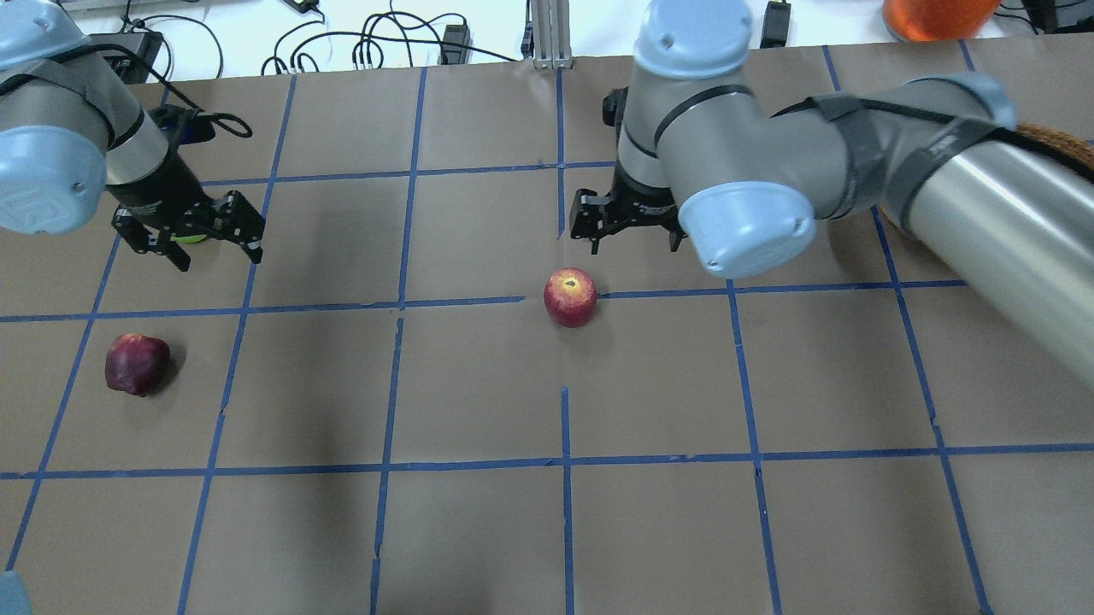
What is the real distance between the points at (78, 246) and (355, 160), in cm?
46.5
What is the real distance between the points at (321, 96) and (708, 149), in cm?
90.9
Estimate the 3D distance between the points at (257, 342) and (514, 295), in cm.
38.2
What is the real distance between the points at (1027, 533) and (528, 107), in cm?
93.1
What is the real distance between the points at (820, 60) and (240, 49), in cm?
113.7
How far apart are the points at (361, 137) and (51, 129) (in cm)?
62.3
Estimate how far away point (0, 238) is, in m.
1.00
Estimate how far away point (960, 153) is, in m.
0.35
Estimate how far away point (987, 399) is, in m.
0.80
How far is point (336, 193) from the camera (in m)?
0.99
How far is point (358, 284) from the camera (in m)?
0.91
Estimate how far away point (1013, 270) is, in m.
0.31
